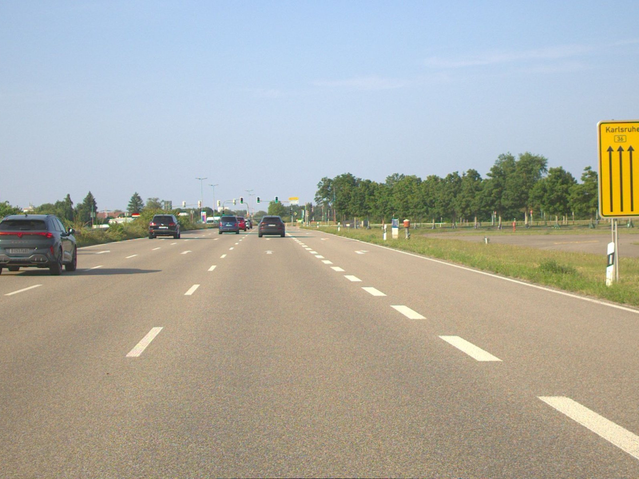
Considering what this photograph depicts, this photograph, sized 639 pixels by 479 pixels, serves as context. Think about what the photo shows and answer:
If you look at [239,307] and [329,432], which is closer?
[329,432]

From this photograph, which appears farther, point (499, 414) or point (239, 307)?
point (239, 307)

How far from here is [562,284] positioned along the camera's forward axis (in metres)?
29.9

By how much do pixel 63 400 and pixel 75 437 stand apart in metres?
1.88

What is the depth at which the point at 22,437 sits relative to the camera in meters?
9.57

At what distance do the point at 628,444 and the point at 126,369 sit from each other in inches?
238

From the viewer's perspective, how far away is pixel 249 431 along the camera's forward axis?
9889mm

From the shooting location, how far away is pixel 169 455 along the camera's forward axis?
8.88 metres

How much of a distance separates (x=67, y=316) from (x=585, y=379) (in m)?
10.1

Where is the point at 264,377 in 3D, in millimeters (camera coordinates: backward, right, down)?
(-13142, -525, 1321)

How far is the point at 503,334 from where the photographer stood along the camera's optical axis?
18066 mm

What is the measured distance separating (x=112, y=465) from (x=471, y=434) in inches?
105

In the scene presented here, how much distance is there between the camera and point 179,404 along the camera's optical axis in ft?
36.9

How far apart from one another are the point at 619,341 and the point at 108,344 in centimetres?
637

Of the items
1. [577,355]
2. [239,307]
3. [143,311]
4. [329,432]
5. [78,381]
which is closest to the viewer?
[329,432]

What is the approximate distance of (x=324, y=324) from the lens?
19554 mm

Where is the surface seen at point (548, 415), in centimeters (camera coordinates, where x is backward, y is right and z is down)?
(-1071, 179, 137)

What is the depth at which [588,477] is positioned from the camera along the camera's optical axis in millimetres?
8201

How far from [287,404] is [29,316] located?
1064cm

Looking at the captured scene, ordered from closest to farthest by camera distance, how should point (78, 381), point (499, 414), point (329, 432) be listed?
point (329, 432), point (499, 414), point (78, 381)

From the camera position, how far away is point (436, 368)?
14.0 m

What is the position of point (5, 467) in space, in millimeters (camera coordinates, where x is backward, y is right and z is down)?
(-8322, -1909, 1377)

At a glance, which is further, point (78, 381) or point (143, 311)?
point (143, 311)
